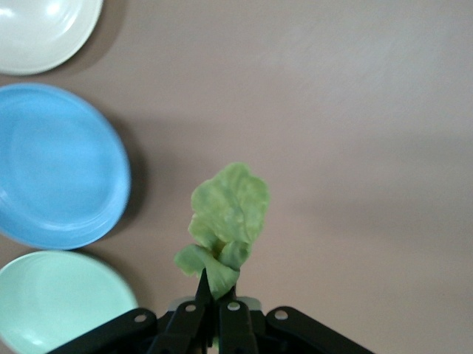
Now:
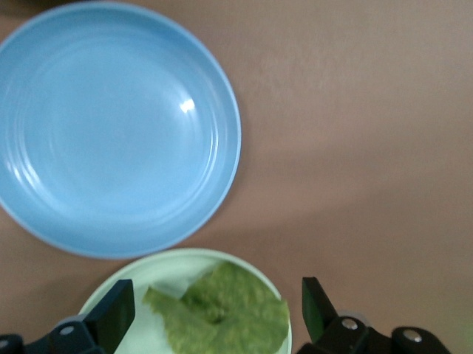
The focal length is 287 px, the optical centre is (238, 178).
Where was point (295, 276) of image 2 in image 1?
[159, 291]
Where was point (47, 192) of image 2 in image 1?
out of view
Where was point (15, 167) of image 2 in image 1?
out of view
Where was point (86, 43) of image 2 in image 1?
[38, 101]
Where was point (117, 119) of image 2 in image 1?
[52, 155]
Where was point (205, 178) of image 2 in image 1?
[101, 212]
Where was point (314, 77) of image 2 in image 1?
[207, 163]
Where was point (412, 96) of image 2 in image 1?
[289, 198]
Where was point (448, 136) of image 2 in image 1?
[312, 236]
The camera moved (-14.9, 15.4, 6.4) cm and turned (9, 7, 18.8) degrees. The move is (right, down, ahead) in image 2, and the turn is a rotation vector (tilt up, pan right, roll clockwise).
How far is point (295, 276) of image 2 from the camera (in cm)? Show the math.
Match in image 1: (159, 291)
Lens distortion: small
With the camera's turn undone = (159, 291) rotated by (-9, -7, -18.8) degrees = (166, 380)
Shift in x = 166 − 295 = -129 px
Pixels from centre = 166 − 238 = -72 px
Depth = (focal length × move right − pixels from centre × move ahead) ÷ shift = (287 × (-14.9) − (-72) × 6.4) ÷ (-129) = (-4276.3 − (-460.8)) ÷ (-129) = -3815.5 ÷ (-129) = 29.6 cm
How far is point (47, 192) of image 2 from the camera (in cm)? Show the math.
Match in image 1: out of view, so can't triangulate
Estimated depth ≈ 23.4 cm
